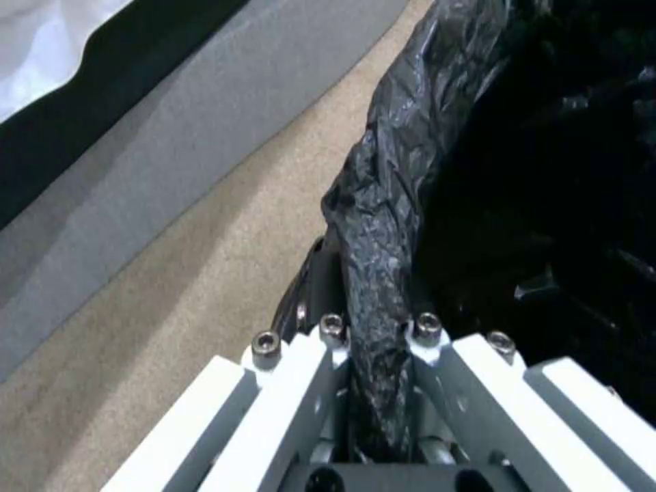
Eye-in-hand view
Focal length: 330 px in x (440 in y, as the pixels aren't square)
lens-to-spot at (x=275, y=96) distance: 54.7 cm
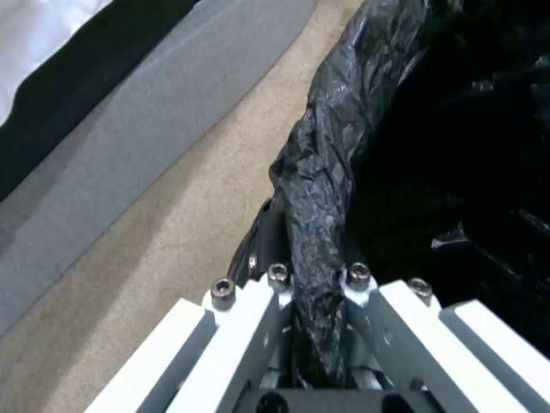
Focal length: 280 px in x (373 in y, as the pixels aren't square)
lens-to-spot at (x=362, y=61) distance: 12.2 cm
